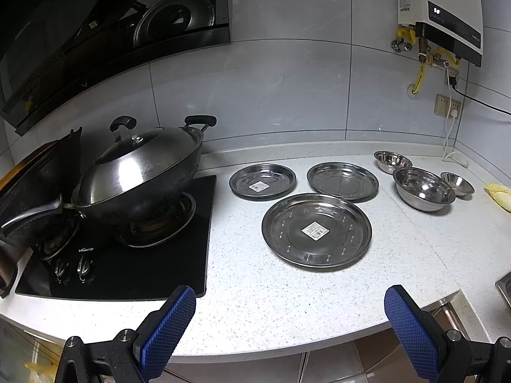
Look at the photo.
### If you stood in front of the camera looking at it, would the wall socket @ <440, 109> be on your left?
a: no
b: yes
b

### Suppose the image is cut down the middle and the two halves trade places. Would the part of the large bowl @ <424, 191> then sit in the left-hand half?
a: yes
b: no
a

